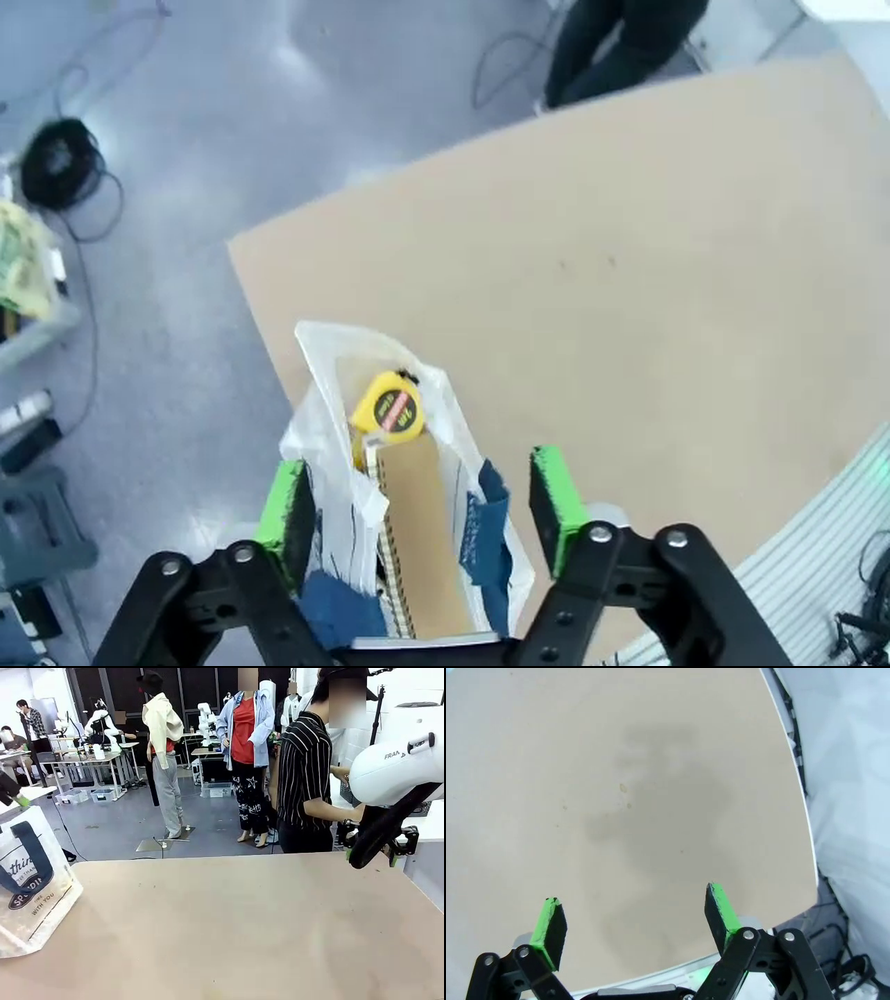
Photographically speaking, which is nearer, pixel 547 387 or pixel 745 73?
pixel 547 387

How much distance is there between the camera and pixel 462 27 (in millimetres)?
1550

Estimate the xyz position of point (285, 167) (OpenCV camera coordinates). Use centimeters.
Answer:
(-48.5, -52.5, 142.4)

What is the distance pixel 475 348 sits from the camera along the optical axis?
0.51 metres

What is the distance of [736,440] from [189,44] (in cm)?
199.2

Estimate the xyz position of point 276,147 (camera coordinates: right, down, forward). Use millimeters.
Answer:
(-525, -596, 1430)

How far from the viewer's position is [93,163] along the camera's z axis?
4.487 ft

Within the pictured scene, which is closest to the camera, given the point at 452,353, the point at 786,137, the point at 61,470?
the point at 452,353

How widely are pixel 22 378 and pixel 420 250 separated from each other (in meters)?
1.61

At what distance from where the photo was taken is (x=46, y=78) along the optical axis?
1.39 metres

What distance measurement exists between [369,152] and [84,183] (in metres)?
1.02

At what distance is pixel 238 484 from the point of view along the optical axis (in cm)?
129.1

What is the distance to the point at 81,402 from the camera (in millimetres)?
1287

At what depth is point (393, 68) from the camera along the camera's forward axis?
1.50 metres

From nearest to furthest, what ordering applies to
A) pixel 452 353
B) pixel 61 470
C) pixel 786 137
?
pixel 452 353, pixel 786 137, pixel 61 470

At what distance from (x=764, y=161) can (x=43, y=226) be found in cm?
184.0

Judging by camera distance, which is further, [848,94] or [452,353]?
[848,94]

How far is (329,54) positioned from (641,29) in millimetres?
1052

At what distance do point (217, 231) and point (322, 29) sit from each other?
0.82 m

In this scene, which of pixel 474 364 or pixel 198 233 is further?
pixel 198 233

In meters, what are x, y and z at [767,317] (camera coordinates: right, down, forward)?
(0.410, -0.027, 0.549)

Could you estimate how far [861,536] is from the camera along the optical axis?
2.235 feet

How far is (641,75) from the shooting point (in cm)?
102.8
